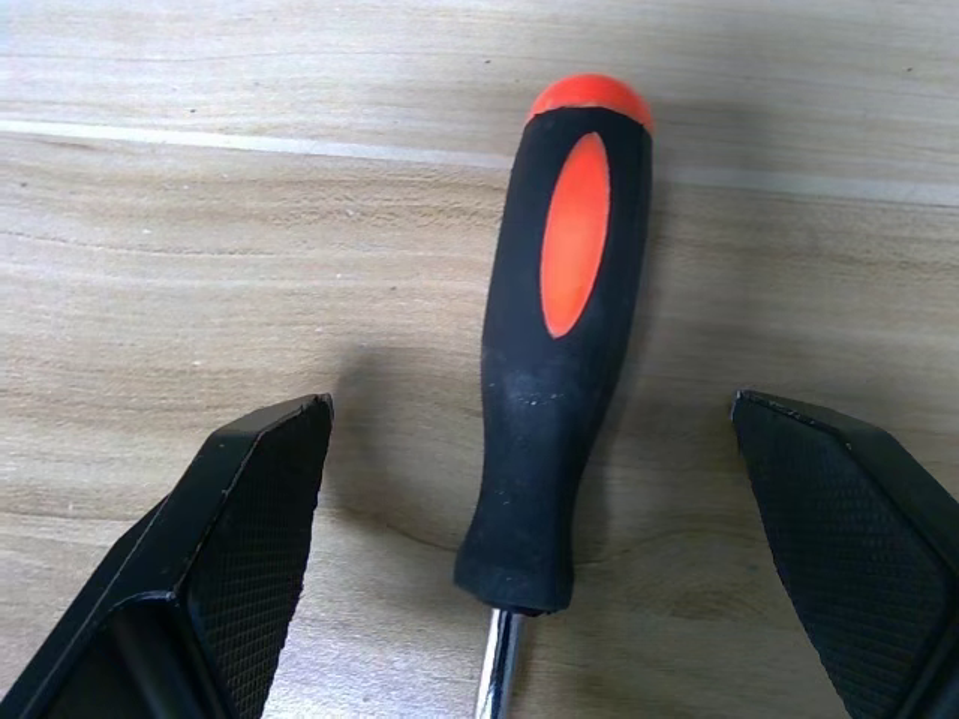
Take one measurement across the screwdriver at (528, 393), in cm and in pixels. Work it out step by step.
Actual size ~ 2.0 cm
Opposite edges: (482, 386), (606, 407)
Size in the image = sqrt((606 - 482)**2 + (407 - 386)**2) = 126 px
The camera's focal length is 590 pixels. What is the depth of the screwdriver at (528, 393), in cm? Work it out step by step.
Depth = focal length * actual size / size in the image = 590 * 2.0 / 126 = 9.4 cm
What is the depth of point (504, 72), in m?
0.129
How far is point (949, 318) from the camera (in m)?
0.109
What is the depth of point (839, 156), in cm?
11.8
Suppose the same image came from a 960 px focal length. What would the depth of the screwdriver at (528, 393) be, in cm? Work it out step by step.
Depth = focal length * actual size / size in the image = 960 * 2.0 / 126 = 15.2 cm
